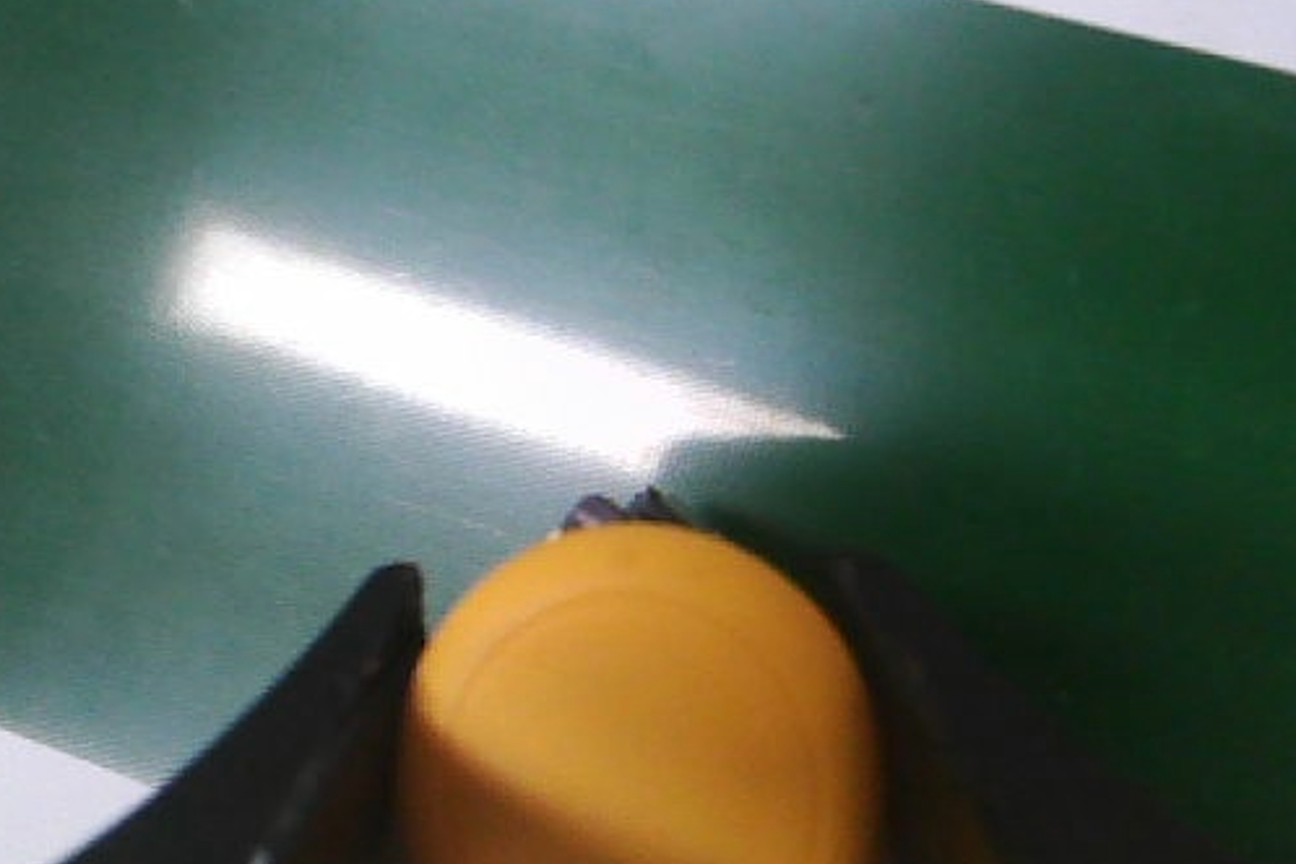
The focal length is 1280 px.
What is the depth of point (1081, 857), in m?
0.069
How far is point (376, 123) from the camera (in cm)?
20.4
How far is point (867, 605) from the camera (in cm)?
10.2
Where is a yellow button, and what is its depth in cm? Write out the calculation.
Position in the image: (638, 769)
Opposite edges: (404, 744), (875, 744)
Apparent size = 875 − 404 = 471 px
Actual size ≈ 3.4 cm
Depth = focal length × actual size ÷ apparent size = 1280 × 3.4 ÷ 471 = 9.2 cm
